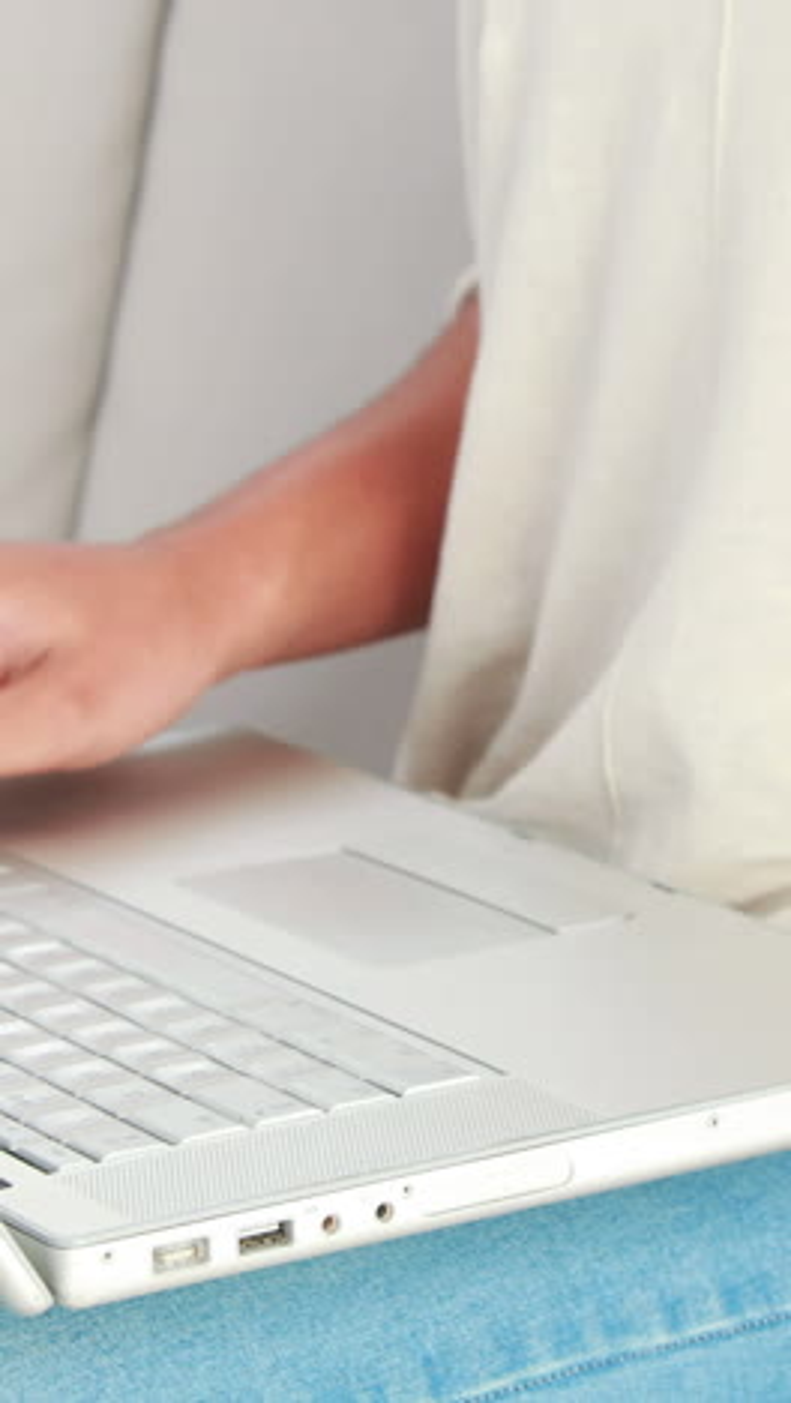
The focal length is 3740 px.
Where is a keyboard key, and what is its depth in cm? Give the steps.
Pixel: (172, 1116)
Opposite edges: (118, 1101), (238, 1128)
Span in pixels = √((238 − 118)² + (1128 − 1101)²) = 123 px
Actual span ≈ 2.8 cm
Distance = focal length × actual span / span in pixels = 3740 × 2.8 / 123 = 85.1 cm
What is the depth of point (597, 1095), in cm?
87.9
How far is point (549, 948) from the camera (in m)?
0.979
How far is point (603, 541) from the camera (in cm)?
113.8
